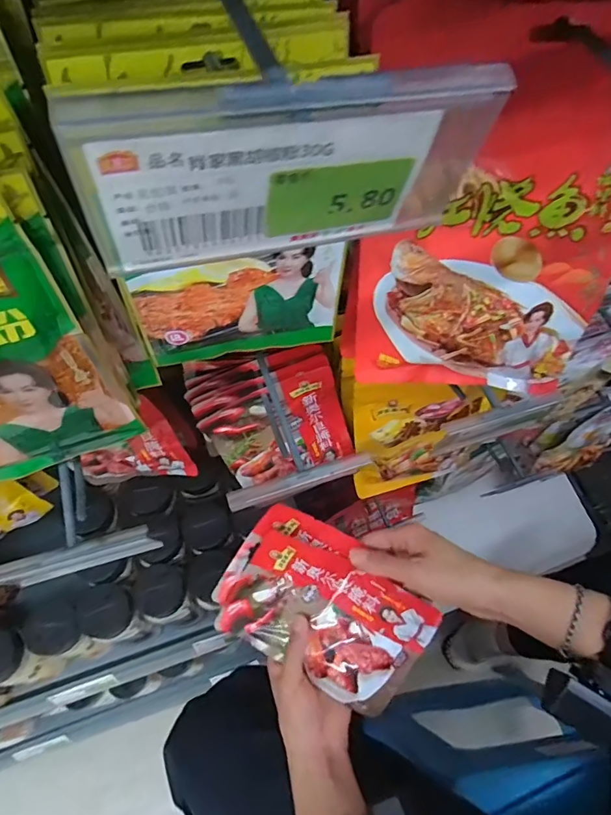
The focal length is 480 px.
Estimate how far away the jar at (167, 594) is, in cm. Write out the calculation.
Edges: (153, 564), (167, 624)
Real size ≈ 7.3 cm
Apparent size = √((167 - 153)² + (624 - 564)²) = 62 px
Depth = focal length × real size / apparent size = 480 × 7.3 / 62 = 56.5 cm
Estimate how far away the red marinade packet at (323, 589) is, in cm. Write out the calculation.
Edges: (234, 555), (415, 662)
Real size ≈ 19.1 cm
Apparent size = √((415 - 234)² + (662 - 555)²) = 210 px
Depth = focal length × real size / apparent size = 480 × 19.1 / 210 = 43.7 cm
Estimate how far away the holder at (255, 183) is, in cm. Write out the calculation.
Edges: (50, 123), (516, 86)
Real size ≈ 11.5 cm
Apparent size = √((516 - 50)² + (123 - 86)²) = 467 px
Depth = focal length × real size / apparent size = 480 × 11.5 / 467 = 11.8 cm
